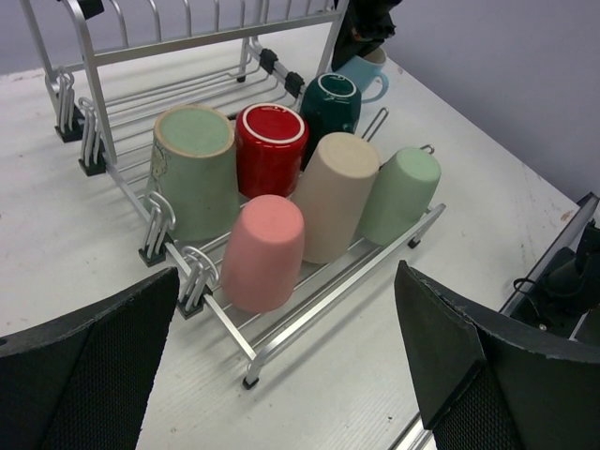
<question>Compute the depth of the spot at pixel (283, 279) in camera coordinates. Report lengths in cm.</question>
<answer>33.0 cm.</answer>
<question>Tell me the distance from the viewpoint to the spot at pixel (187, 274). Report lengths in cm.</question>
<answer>34.8 cm.</answer>
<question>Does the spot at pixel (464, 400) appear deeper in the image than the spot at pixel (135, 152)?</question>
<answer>No.</answer>
